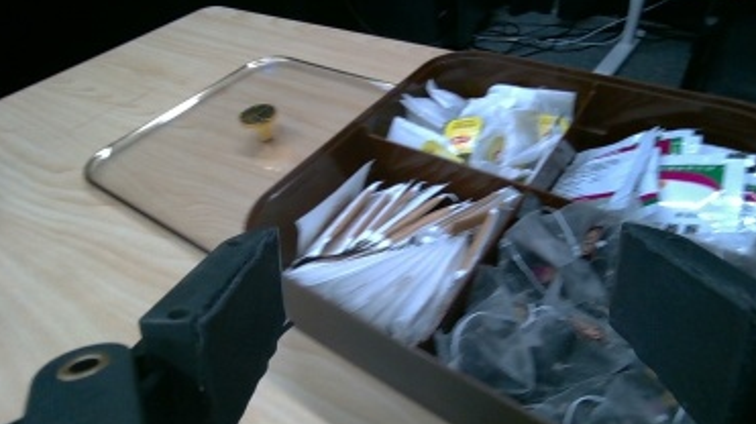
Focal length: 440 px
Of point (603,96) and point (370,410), point (603,96) is higher.
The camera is 9.0 inches above the table.
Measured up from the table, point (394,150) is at 1.9 inches.
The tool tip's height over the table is 5.7 inches.
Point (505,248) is 2.1 inches above the table.
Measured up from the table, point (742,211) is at 1.7 inches.
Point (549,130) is 2.0 inches above the table.
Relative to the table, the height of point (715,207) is 1.8 inches.
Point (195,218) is 0.0 inches above the table.
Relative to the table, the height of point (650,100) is 2.0 inches.
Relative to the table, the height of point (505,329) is 1.8 inches.
